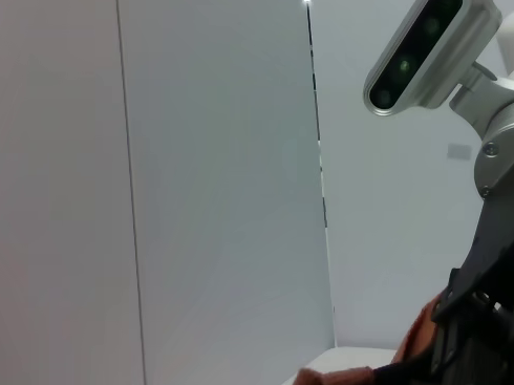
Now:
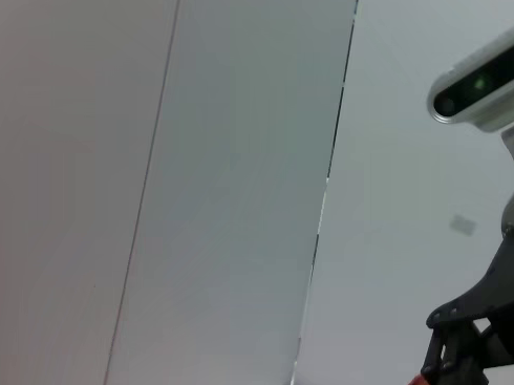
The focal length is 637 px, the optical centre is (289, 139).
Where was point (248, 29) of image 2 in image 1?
[196, 18]
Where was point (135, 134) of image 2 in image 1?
[109, 149]
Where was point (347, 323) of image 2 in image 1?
[373, 274]
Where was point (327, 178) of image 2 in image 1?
[319, 142]
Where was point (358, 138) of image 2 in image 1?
[338, 95]
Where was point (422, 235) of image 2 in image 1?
[422, 172]
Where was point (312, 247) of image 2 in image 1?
[320, 211]
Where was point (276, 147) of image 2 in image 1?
[257, 125]
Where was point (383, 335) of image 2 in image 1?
[409, 276]
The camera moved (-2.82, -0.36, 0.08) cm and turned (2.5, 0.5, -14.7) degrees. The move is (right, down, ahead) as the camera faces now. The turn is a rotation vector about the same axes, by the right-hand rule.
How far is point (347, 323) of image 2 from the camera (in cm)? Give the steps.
Match in image 1: (373, 274)
Lens distortion: small
With the camera's turn undone = (373, 274) rotated by (-2.5, -0.5, 14.7) degrees = (327, 319)
Shift in x = 327 - 347 = -20 px
Pixels from centre = 327 - 289 = 38 px
Depth = (focal length × move right - pixels from centre × move ahead) / shift = (637 × (-2.82) - 38 × 0.08) / (-20) = (-1796.34 - 3.04) / (-20) = -1799.38 / (-20) = 90.0 cm
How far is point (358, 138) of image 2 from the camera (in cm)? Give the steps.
Match in image 1: (338, 95)
Lens distortion: small
With the camera's turn undone = (338, 95) rotated by (-2.5, -0.5, 14.7) degrees = (338, 136)
Shift in x = 338 - 358 = -20 px
Pixels from centre = 338 - 289 = 49 px
Depth = (focal length × move right - pixels from centre × move ahead) / shift = (637 × (-2.82) - 49 × 0.08) / (-20) = (-1796.34 - 3.92) / (-20) = -1800.26 / (-20) = 90.0 cm
